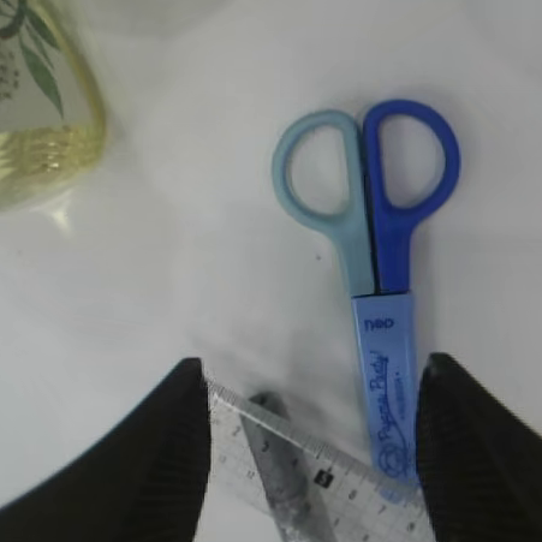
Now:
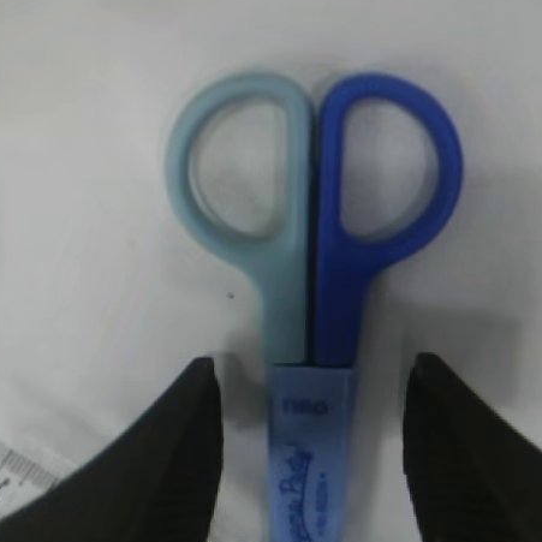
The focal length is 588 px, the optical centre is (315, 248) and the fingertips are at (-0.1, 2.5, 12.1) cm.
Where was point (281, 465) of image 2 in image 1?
[369, 369]
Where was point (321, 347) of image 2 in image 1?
[384, 281]
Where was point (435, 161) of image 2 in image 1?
[441, 150]
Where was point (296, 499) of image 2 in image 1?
[382, 393]
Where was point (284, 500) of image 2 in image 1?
[374, 395]
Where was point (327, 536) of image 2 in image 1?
[407, 419]
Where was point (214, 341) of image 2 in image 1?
[311, 291]
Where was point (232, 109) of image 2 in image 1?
[309, 135]
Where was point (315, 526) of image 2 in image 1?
[398, 413]
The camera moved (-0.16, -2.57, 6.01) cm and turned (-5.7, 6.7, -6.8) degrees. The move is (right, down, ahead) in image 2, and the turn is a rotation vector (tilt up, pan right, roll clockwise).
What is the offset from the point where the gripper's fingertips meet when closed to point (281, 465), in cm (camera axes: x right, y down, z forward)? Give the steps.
Same point in image 1: (369, 369)
Lens distortion: small
With the camera's turn undone = (369, 369) rotated by (5.7, -6.7, 6.8) degrees = (289, 310)
Shift in y = 310 - 465 = -155 px
Pixels from centre = 310 - 248 = 62 px
Depth = (focal length × move down - pixels from centre × move ahead) / shift = (588 × (-2.57) - 62 × 6.01) / (-155) = (-1511.16 - 372.62) / (-155) = -1883.78 / (-155) = 12.2 cm
Right of the camera = (x - centre x) × depth / focal length = (281 - 315) × 12.2 / 588 = -0.7 cm
Down from the camera = (y - centre y) × depth / focal length = (465 - 248) × 12.2 / 588 = 4.5 cm
From the fingertips = (right, down, depth) - fingertips = (-0.7, 4.5, 12.2) - (-0.1, 2.5, 12.1) = (-0.6, 2.0, 0.1) cm
Between the fingers? maybe
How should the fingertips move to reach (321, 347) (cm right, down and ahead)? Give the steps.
Same point in image 1: (384, 281)
Lens distortion: small
With the camera's turn undone = (384, 281) rotated by (5.7, -6.7, 6.8) degrees = (314, 226)
Shift in y = 226 - 347 = -121 px
Pixels from centre = 226 - 248 = -22 px
Depth = (focal length × move down - pixels from centre × move ahead) / shift = (588 × (-2.57) - (-22) × 6.01) / (-121) = (-1511.16 - (-132.22)) / (-121) = -1378.94 / (-121) = 11.4 cm
Right of the camera = (x - centre x) × depth / focal length = (321 - 315) × 11.4 / 588 = 0.1 cm
Down from the camera = (y - centre y) × depth / focal length = (347 - 248) × 11.4 / 588 = 1.9 cm
From the fingertips = (right, down, depth) - fingertips = (0.1, 1.9, 11.4) - (-0.1, 2.5, 12.1) = (0.2, -0.6, -0.7) cm
Between the fingers? yes
